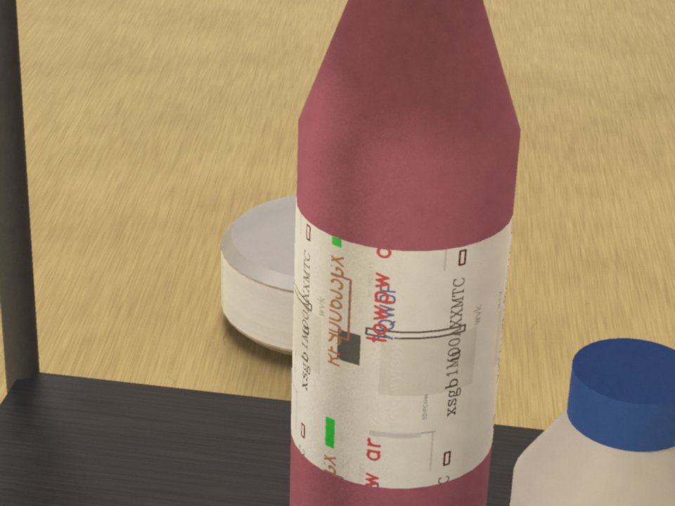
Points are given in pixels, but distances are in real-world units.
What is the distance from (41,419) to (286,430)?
0.276 ft

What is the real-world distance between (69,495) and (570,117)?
42.8 cm

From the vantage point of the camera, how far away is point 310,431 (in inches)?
17.69

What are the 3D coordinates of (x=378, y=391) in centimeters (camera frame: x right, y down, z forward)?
(1.1, 3.8, 42.9)

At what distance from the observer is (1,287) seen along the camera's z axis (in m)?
0.55

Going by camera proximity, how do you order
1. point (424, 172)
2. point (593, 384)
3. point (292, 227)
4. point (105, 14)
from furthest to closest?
point (105, 14) → point (292, 227) → point (424, 172) → point (593, 384)

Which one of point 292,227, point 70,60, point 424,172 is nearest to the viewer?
point 424,172

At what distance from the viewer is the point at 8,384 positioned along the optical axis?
56.6 cm

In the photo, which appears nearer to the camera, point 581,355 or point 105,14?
point 581,355

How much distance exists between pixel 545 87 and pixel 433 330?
48.3cm

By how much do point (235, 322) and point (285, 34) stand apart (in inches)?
14.19

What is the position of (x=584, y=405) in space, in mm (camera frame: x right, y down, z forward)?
(58, 35, 367)

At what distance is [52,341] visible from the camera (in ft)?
2.03

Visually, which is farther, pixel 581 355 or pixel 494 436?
pixel 494 436

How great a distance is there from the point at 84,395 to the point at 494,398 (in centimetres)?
16.8

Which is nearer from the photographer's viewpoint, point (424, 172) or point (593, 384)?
point (593, 384)

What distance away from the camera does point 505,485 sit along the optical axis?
51.4 centimetres

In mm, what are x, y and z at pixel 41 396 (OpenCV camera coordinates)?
(-104, 50, 553)

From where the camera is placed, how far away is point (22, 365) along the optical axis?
560mm

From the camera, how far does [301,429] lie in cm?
45.3

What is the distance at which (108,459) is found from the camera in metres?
0.52

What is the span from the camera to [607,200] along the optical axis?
0.75 metres

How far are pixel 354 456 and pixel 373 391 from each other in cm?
2.3
